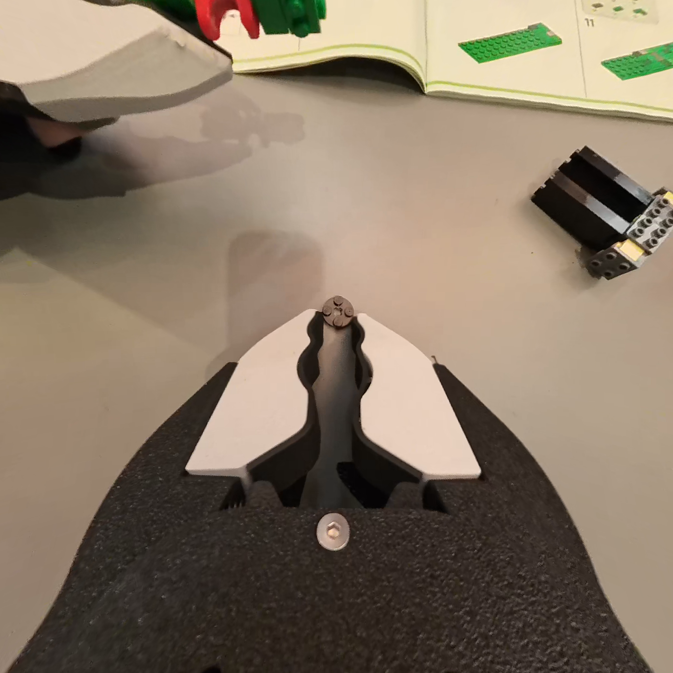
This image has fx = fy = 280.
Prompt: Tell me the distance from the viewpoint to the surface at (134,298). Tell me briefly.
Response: The depth is 14.1 centimeters.

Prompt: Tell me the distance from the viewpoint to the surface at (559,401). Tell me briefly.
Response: The depth is 15.0 centimeters.

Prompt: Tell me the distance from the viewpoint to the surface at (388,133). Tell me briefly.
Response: The depth is 16.6 centimeters.

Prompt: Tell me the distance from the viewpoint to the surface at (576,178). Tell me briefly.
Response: The depth is 16.3 centimeters.

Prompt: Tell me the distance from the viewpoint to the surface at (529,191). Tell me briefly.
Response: The depth is 16.7 centimeters.

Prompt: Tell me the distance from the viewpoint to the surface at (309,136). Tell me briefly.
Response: The depth is 16.1 centimeters.

